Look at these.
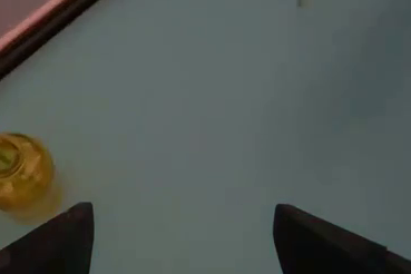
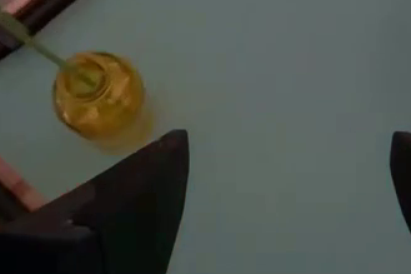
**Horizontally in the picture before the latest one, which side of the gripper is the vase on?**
left

